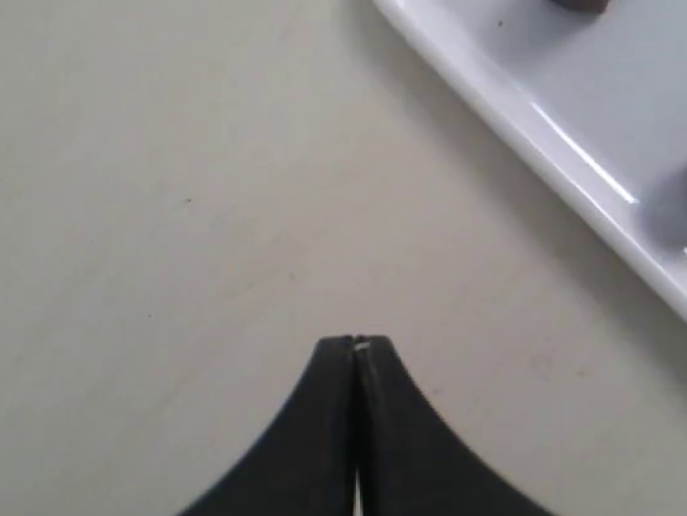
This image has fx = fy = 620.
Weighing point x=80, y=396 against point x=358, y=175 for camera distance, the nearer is point x=358, y=175.
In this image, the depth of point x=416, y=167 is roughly 9.5in.
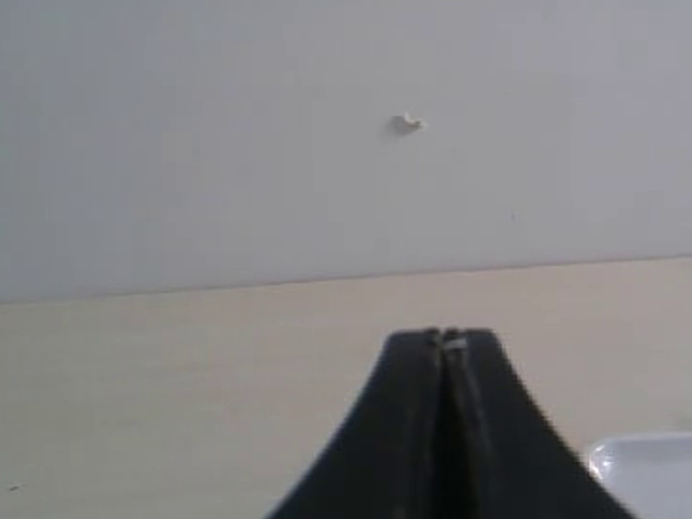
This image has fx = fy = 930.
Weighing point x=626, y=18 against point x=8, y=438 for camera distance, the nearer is point x=8, y=438.
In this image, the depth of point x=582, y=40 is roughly 25.6in.
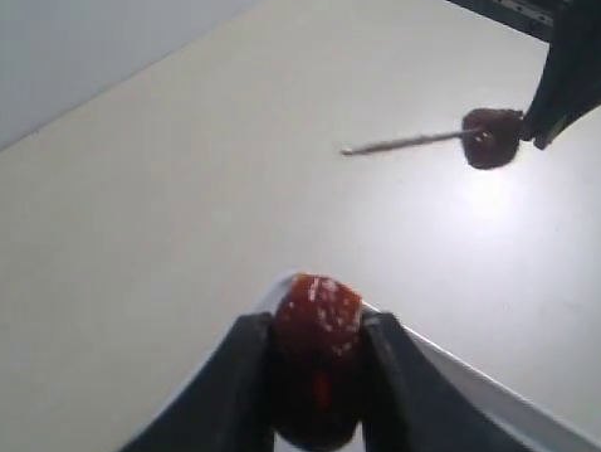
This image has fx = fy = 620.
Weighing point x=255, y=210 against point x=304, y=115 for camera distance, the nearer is point x=255, y=210.
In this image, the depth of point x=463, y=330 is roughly 17.6in.
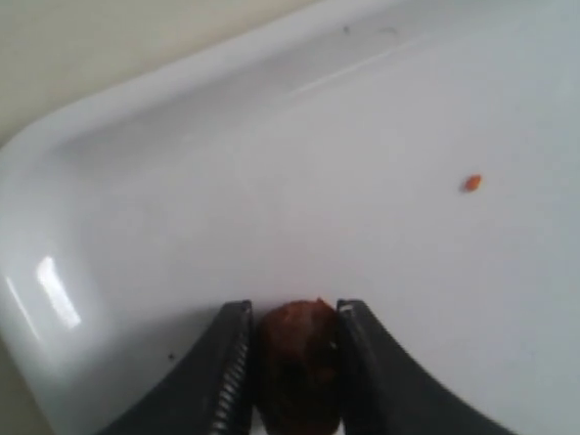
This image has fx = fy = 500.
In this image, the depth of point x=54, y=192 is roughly 4.5in.
